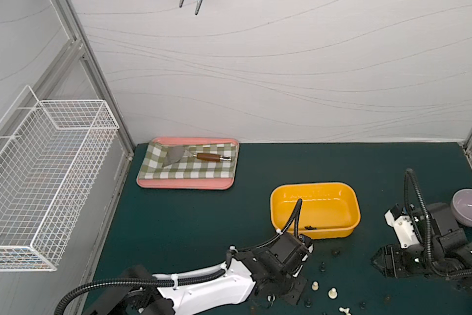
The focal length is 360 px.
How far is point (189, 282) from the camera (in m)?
0.520
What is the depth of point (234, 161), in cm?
117.7
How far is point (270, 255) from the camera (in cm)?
69.5
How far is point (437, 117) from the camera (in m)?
1.181
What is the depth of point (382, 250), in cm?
73.3
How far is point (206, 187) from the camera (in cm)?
113.6
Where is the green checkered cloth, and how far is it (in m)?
(188, 166), 1.173 m
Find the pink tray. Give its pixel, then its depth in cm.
(168, 183), 112.9 cm
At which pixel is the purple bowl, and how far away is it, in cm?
(470, 207), 104.9 cm
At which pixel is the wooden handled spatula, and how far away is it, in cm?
(174, 153), 120.7 cm
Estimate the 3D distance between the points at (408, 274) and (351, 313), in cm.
21.0
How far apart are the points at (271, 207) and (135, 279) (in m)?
0.552
